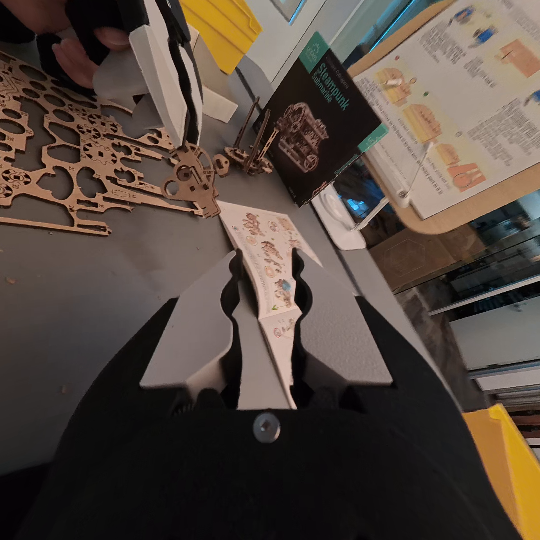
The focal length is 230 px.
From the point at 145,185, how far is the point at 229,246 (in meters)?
0.096

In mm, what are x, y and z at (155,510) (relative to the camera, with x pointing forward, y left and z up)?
(40, 20, -42)

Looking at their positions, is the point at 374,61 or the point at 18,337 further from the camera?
the point at 374,61

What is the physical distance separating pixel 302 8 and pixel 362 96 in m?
3.481

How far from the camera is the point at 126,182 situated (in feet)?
0.656

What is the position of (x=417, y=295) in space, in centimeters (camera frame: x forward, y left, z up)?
(350.5, -227.8, -39.8)

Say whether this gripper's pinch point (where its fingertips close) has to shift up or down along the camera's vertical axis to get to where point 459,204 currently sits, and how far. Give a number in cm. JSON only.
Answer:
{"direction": "up", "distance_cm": 8.4}

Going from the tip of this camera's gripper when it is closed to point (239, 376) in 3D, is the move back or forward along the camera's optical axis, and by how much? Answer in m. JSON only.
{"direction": "forward", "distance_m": 0.031}

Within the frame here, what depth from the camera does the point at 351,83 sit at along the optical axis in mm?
322

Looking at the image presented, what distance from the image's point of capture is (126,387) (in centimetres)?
6.2

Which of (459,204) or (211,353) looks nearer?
(211,353)

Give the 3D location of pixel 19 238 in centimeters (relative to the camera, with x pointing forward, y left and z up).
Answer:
(13.7, 15.1, 1.9)

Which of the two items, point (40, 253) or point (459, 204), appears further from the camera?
point (459, 204)

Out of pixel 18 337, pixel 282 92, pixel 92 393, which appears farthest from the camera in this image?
pixel 282 92

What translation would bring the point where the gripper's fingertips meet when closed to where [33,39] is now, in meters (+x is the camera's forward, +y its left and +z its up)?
(0.058, 0.219, 0.202)

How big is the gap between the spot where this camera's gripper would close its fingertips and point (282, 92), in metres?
0.382

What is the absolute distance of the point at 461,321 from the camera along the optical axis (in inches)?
151.57

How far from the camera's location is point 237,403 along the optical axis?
0.174 metres

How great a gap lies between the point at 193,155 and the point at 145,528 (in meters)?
0.173

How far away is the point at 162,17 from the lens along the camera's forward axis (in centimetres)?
15.7

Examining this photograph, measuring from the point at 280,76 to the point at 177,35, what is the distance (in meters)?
3.747

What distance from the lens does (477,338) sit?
3496 millimetres

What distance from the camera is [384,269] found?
2.641 metres

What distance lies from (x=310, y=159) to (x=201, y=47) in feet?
0.946

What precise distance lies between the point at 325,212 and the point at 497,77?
30.3 centimetres

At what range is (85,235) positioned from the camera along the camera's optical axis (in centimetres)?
16.2

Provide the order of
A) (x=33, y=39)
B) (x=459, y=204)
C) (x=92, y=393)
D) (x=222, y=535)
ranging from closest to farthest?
(x=222, y=535)
(x=92, y=393)
(x=33, y=39)
(x=459, y=204)
